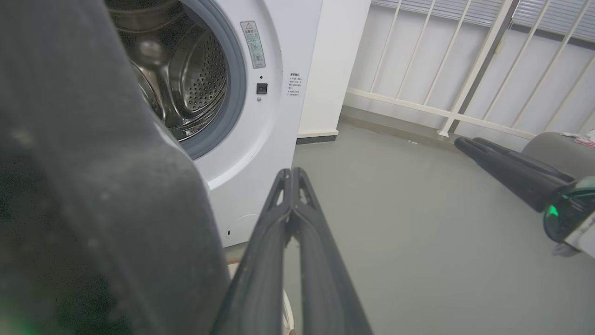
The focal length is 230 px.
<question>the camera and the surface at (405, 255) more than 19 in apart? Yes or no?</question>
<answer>yes</answer>
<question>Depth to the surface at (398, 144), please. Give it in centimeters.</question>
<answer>159.4 cm</answer>
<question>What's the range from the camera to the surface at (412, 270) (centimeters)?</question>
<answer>72.0 cm</answer>
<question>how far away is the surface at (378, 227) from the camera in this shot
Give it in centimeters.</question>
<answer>85.9 cm</answer>
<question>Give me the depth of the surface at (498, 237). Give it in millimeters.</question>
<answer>911 mm</answer>
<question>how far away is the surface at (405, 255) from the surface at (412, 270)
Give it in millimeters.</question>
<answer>56 mm</answer>
